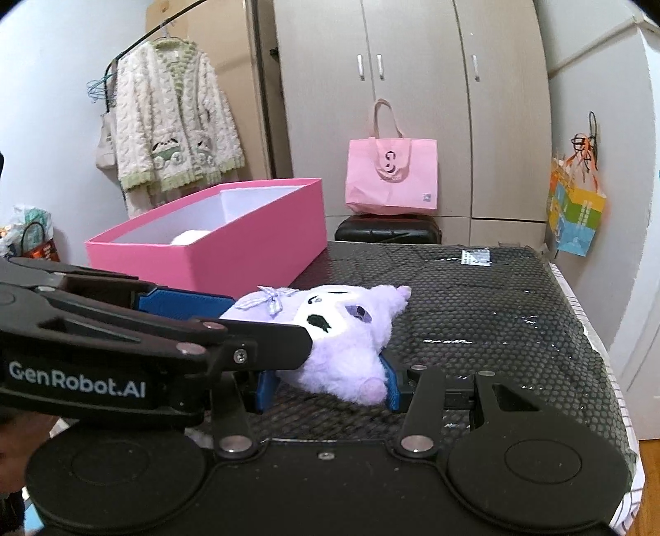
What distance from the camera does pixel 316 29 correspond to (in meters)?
0.873

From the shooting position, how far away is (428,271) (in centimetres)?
38.1

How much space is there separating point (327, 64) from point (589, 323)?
3.773 feet

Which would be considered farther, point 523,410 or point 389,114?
point 389,114

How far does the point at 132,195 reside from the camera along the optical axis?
0.924 meters

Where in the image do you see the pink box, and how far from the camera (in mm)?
[247, 255], 293 mm

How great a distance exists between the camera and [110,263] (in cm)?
27.2

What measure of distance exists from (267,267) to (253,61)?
126.4cm

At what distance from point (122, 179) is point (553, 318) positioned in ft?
3.874

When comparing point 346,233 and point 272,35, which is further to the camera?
point 272,35

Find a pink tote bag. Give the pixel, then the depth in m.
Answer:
(392, 173), 0.977 m

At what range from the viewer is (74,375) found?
4.4cm

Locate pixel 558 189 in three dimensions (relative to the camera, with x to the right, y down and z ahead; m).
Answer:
(0.701, -0.293, 0.696)

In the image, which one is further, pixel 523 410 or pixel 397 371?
pixel 397 371

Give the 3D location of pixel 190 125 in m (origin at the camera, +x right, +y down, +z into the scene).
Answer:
(-0.533, -0.636, 1.016)

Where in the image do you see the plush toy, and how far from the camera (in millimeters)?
(346, 334), 129 millimeters

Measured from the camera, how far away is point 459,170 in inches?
39.80

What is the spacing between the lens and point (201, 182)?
3.721 feet

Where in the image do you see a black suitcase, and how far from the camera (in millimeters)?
(387, 231), 981 millimeters

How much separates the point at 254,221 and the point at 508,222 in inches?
43.66

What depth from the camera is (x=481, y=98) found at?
0.858 meters

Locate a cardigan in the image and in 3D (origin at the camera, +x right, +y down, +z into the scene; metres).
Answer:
(173, 123), at (-0.569, -0.609, 0.935)
